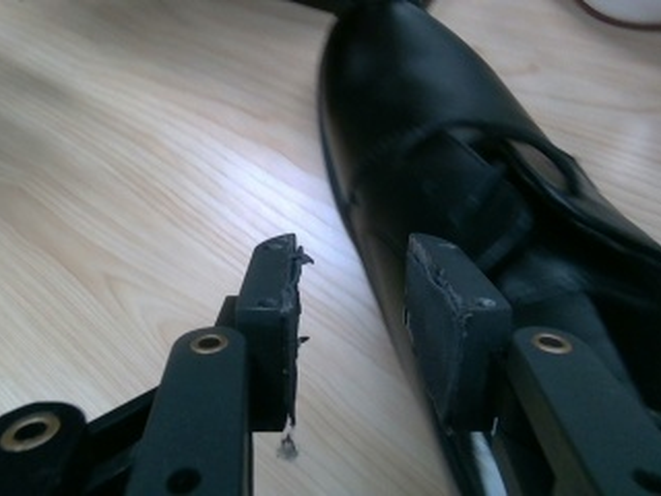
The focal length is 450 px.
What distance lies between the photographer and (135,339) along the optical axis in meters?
0.232

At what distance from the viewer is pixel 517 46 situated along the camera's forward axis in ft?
0.834

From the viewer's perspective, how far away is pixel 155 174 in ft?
0.886

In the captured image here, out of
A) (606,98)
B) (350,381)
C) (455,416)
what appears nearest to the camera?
(455,416)

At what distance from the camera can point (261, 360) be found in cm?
7.8

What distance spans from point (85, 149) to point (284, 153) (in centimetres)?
13.9

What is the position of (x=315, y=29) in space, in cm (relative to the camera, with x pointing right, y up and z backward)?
(-1.0, 14.1, -28.9)

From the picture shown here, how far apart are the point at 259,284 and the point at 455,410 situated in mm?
41

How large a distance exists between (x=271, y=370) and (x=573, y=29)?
0.266 m

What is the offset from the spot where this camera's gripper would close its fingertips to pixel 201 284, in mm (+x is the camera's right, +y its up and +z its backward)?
(-74, -13, -124)

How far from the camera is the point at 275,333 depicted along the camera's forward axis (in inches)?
3.03

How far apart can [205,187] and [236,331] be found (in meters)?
0.200

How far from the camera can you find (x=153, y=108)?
29.1cm

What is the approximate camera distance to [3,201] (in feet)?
0.942

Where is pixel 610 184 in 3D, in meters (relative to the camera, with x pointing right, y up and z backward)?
(0.132, 0.030, -0.215)

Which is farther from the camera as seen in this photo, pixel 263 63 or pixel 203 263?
pixel 263 63

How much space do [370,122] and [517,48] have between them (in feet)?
0.406

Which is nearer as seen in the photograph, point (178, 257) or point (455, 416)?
point (455, 416)

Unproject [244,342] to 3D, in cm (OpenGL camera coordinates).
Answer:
(-1.4, -1.5, -7.2)

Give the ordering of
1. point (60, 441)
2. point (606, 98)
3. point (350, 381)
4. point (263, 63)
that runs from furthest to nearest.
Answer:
1. point (263, 63)
2. point (606, 98)
3. point (350, 381)
4. point (60, 441)

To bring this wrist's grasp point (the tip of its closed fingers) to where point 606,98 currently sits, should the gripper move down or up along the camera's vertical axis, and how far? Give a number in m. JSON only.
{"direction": "up", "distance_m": 0.083}

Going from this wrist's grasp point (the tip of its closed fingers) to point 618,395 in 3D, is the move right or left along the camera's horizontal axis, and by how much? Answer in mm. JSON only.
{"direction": "right", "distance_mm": 32}

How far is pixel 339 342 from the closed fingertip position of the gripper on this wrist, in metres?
0.106

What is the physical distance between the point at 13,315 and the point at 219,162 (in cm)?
14.9

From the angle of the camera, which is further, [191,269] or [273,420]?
[191,269]

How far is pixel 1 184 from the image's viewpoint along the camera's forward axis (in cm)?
29.3

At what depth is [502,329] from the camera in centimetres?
7.1
